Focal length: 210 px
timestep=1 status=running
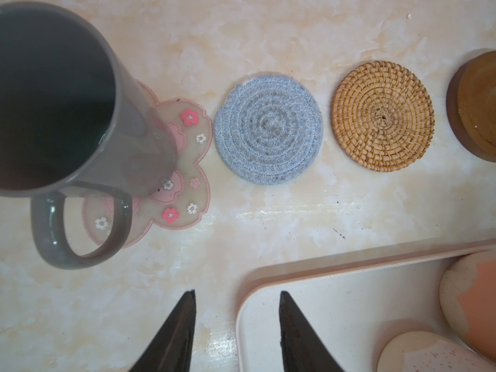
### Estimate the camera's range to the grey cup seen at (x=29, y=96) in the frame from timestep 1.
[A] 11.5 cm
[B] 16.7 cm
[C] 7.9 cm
A

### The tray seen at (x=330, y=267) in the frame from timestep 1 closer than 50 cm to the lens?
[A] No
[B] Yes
B

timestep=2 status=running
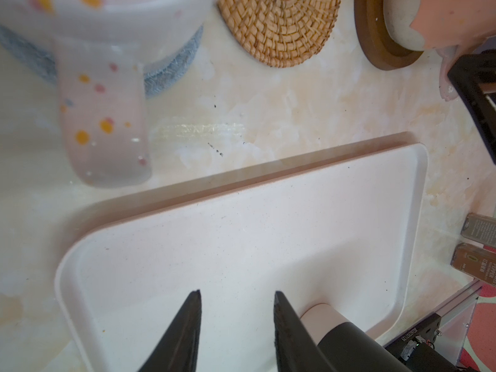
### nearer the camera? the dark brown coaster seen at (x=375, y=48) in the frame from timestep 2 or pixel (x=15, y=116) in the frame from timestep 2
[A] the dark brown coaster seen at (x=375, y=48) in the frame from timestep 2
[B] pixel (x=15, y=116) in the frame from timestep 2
B

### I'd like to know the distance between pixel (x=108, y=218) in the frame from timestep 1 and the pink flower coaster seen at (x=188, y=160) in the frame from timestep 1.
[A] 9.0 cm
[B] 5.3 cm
A

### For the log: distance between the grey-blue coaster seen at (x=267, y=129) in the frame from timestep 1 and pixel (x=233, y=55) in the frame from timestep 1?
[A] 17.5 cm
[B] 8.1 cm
B

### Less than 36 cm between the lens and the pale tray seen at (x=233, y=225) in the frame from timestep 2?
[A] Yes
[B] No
A

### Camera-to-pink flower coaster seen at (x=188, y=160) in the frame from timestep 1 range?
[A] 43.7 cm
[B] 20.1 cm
B

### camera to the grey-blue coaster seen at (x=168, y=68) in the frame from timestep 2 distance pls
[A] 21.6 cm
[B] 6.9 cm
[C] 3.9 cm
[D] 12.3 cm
D

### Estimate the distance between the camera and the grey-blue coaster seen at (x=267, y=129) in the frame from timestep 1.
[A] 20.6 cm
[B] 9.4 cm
A

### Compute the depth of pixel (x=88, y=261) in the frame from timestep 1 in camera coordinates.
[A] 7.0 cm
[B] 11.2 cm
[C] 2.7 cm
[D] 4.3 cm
B

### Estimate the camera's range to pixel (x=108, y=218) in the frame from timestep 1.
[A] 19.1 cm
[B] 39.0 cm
A

